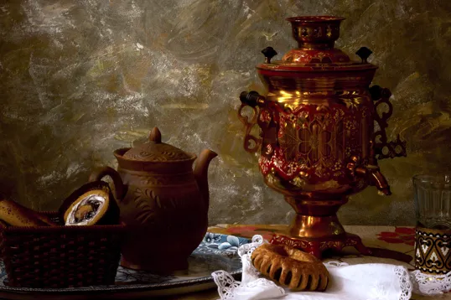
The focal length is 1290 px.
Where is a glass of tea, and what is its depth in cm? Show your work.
Position in the image: (443, 224)
Endpoints: (443, 175), (444, 273)
Apparent size = sqrt((444 - 443)^2 + (273 - 175)^2) = 98 px
Actual size ≈ 13.0 cm
Distance from the camera = focal length * actual size / apparent size = 1290 * 13.0 / 98 = 171.1 cm
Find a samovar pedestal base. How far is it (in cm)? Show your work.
Position in the image: (322, 243)
Endpoints: (271, 241), (372, 252)
Apparent size = sqrt((372 - 271)^2 + (252 - 241)^2) = 102 px
Actual size ≈ 14.3 cm
Distance from the camera = focal length * actual size / apparent size = 1290 * 14.3 / 102 = 180.9 cm
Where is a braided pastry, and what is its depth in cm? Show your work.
Position in the image: (291, 267)
Endpoints: (251, 253), (329, 281)
Apparent size = sqrt((329 - 251)^2 + (281 - 253)^2) = 83 px
Actual size ≈ 10.4 cm
Distance from the camera = focal length * actual size / apparent size = 1290 * 10.4 / 83 = 161.6 cm
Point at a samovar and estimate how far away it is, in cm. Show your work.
Position in the image: (318, 131)
Endpoints: (315, 16), (320, 256)
Apparent size = sqrt((320 - 315)^2 + (256 - 16)^2) = 240 px
Actual size ≈ 32.9 cm
Distance from the camera = focal length * actual size / apparent size = 1290 * 32.9 / 240 = 176.8 cm
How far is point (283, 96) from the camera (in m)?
1.776
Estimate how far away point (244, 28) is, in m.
2.055
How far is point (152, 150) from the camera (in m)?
1.701
